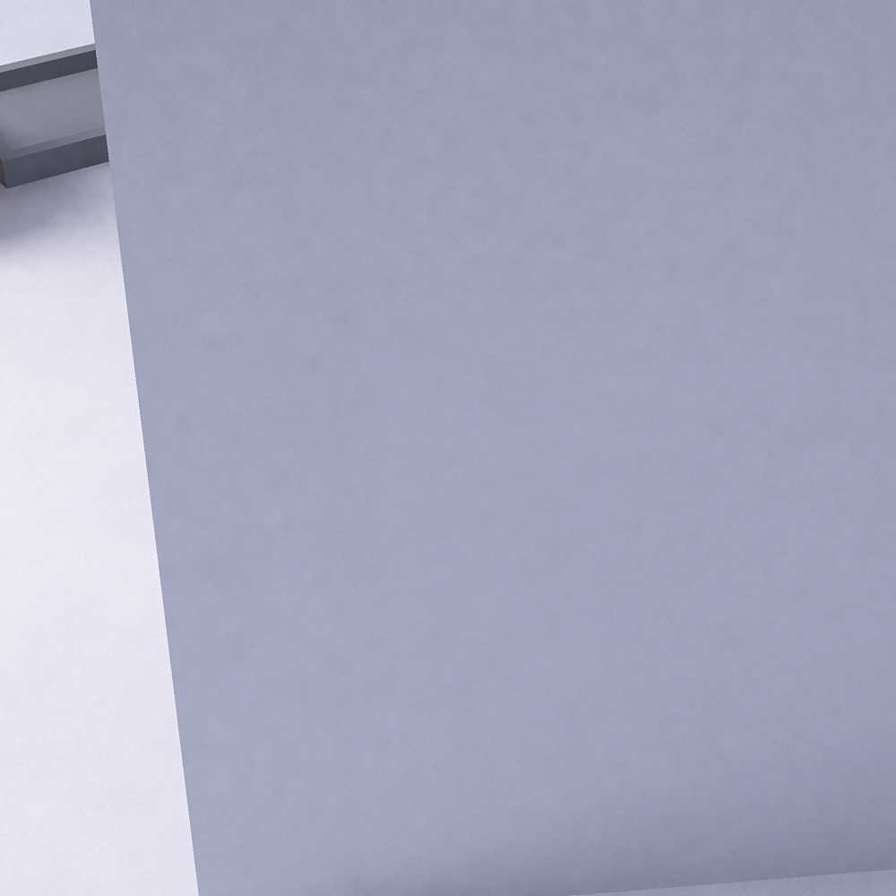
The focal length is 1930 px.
Along the optical axis, the spot at pixel (374, 832) lies beyond the spot at pixel (374, 182) by 3 inches.
Along the optical axis, the spot at pixel (107, 152) lies beyond the spot at pixel (277, 610) by 14 inches.
Along the optical axis, the spot at pixel (719, 847) lies beyond the spot at pixel (405, 322) by 3 inches.
From the viewpoint of this photo, the spot at pixel (200, 648) is 14 inches away.
The vector from the spot at pixel (277, 610) to the spot at pixel (107, 152) has a length of 15 inches.
From the spot at pixel (200, 648) to the spot at pixel (374, 832) it is 2 inches.
Between the spot at pixel (719, 847) and the spot at pixel (374, 182), the distance is 7 inches.
